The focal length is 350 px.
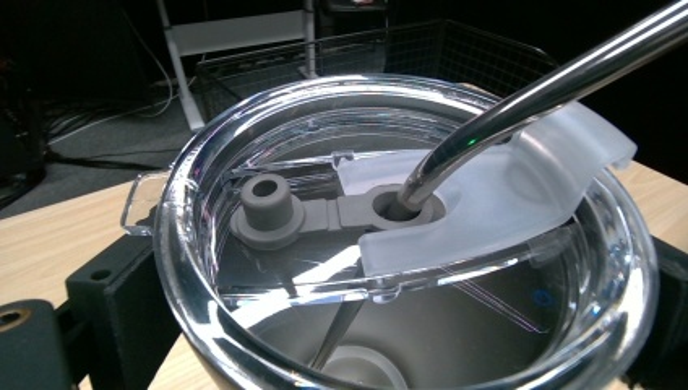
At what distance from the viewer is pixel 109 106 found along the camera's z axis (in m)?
1.884

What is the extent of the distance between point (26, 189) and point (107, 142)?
0.379 m

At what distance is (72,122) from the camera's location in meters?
1.771

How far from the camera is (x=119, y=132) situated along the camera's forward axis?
1.717 meters

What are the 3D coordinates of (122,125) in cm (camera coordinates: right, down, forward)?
(-111.6, -35.0, 176.1)

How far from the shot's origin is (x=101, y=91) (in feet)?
5.485

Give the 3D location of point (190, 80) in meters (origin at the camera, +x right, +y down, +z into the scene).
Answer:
(-0.878, -0.657, 2.006)

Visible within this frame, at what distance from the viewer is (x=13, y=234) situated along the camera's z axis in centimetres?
38.2

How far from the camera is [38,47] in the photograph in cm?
155.8

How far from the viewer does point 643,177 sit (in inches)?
19.30

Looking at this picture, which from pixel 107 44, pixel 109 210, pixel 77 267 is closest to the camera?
pixel 77 267

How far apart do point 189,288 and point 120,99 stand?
78.43 inches

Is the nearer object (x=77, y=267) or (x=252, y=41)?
(x=77, y=267)

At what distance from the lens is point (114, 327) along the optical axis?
6.5 cm

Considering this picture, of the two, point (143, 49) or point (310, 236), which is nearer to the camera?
point (310, 236)

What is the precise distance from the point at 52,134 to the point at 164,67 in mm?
621

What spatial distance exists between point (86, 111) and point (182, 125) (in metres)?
0.566

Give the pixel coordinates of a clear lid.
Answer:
[406, 244]
